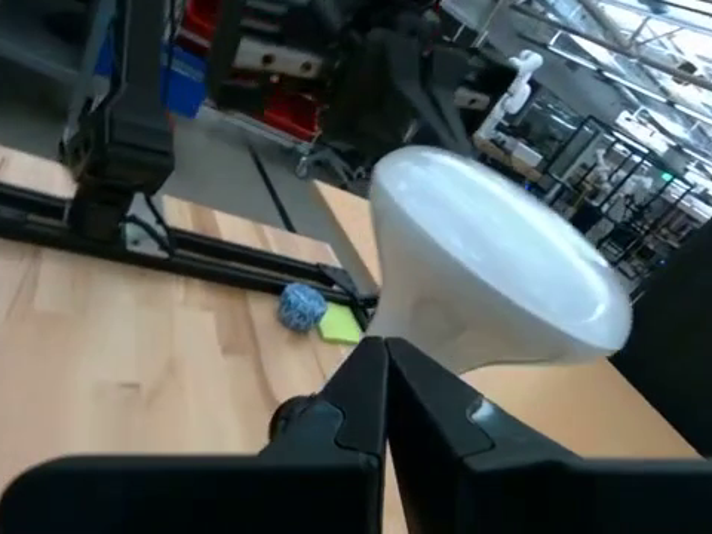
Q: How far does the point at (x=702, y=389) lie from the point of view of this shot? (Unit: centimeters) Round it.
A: The point at (x=702, y=389) sits about 107 cm away.
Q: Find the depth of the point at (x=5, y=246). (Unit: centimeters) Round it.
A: Somewhere near 45 cm.
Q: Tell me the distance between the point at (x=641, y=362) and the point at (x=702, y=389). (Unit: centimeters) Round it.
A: It comes to 13 cm.
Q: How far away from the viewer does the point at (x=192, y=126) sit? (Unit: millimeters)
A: Maybe 3118 mm.
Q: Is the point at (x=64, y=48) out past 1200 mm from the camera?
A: Yes
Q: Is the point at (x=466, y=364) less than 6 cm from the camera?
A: No
